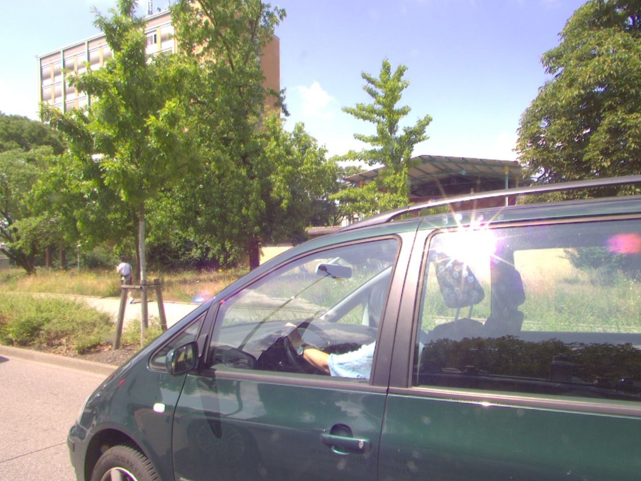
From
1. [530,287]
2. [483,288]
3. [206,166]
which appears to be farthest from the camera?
[206,166]

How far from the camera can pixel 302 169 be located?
1717cm

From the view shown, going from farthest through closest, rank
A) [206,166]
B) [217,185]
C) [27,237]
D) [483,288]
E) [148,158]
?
[27,237], [217,185], [206,166], [148,158], [483,288]

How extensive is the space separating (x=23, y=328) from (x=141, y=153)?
13.7ft

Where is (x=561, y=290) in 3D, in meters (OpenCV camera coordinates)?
(0.71, 0.14, 1.34)

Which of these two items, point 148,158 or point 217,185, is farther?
point 217,185

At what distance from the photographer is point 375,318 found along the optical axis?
3.34 m

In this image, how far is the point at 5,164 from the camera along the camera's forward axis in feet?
92.7

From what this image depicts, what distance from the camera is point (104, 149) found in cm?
737

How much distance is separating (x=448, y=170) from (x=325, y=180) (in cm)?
3391

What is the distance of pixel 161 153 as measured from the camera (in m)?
7.42

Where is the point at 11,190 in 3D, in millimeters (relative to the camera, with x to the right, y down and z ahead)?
(-20082, -3073, 32002)

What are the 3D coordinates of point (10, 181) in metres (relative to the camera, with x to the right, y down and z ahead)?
(-19.15, -3.48, 30.50)

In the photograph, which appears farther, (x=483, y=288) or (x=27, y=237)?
(x=27, y=237)

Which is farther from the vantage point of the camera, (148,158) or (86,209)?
(86,209)

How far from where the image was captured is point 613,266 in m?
1.41

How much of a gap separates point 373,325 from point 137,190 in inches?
230

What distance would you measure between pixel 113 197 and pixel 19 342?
381cm

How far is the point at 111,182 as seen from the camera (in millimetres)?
7375

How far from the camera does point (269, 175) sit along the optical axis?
21592mm

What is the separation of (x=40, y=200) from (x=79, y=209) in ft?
4.32

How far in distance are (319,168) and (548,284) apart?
659 inches

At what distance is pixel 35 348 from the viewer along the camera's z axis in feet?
29.3
